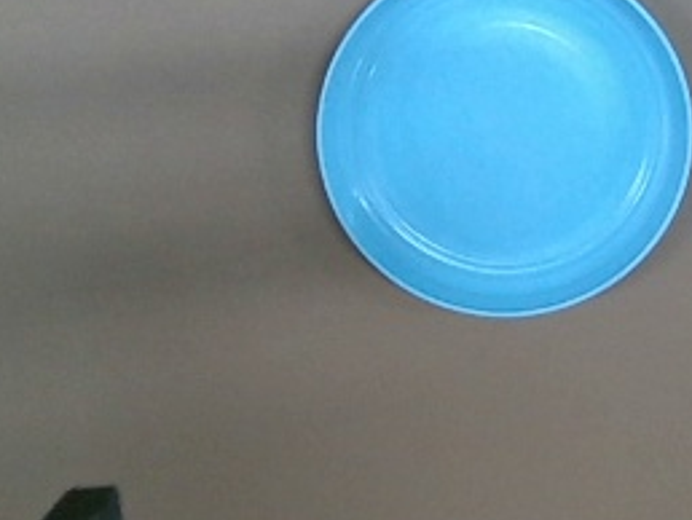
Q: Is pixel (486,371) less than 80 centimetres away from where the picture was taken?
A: yes
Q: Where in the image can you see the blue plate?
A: (508,138)
